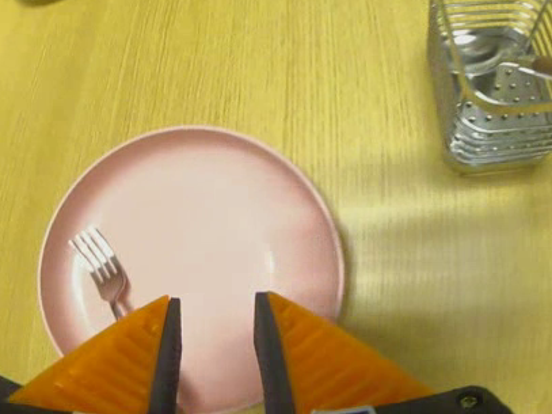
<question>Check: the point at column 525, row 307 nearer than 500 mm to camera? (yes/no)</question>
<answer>Yes.</answer>
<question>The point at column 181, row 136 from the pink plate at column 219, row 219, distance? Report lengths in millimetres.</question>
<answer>Roughly 64 mm in a straight line.</answer>
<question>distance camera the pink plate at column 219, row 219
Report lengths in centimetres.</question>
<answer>I'd estimate 26.1 cm.</answer>
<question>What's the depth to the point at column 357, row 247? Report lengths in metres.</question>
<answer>It's roughly 0.241 m from the lens.</answer>
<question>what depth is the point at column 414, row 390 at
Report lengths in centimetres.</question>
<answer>That's 9.5 cm.</answer>
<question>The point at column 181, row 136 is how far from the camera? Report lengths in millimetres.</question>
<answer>I'd say 269 mm.</answer>
